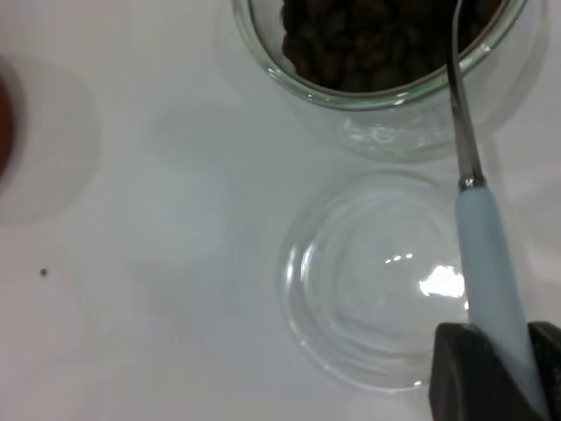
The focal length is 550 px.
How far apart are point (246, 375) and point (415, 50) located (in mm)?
152

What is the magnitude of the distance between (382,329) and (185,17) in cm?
17.2

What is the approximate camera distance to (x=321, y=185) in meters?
0.24

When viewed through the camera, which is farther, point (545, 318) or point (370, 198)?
point (370, 198)

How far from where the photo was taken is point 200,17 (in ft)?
0.88

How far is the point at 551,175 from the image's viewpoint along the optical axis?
0.21m

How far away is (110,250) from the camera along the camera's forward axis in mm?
275

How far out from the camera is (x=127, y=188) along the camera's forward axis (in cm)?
27.4

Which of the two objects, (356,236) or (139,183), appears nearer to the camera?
(356,236)

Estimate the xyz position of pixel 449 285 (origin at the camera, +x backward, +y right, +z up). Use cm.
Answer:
(-21.9, 6.7, -3.0)

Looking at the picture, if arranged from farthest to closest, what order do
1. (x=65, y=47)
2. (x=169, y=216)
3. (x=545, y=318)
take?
(x=65, y=47)
(x=169, y=216)
(x=545, y=318)

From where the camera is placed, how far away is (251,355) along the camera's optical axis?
0.24 metres

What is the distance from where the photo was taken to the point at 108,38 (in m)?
0.28

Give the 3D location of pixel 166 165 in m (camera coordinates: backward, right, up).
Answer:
(-0.267, -0.055, 0.022)

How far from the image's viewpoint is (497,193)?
8.49 inches

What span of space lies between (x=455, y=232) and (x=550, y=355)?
110mm

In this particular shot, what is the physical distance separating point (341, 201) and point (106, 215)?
120 mm

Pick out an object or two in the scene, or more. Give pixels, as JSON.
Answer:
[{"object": "blue spoon", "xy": [487, 255]}]
